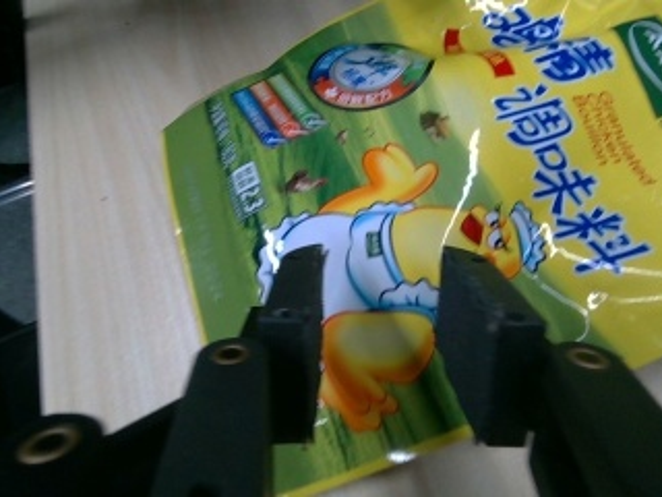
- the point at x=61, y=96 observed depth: 8 in
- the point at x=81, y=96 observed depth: 8 in
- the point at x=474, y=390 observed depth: 3 in
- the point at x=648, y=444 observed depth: 2 in
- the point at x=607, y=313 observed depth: 4 in
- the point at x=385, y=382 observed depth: 5 in
